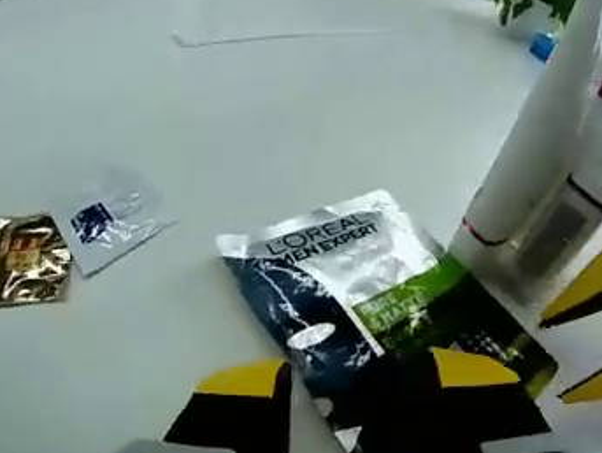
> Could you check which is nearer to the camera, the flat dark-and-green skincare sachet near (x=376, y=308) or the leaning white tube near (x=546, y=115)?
The leaning white tube.
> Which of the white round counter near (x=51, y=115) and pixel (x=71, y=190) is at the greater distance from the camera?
The white round counter near (x=51, y=115).
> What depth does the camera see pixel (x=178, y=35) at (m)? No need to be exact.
0.40 m.
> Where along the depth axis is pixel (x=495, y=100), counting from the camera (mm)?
400 mm.
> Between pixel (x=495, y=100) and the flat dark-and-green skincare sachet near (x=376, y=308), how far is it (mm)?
360 mm.
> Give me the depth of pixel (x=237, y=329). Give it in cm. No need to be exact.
17 cm.
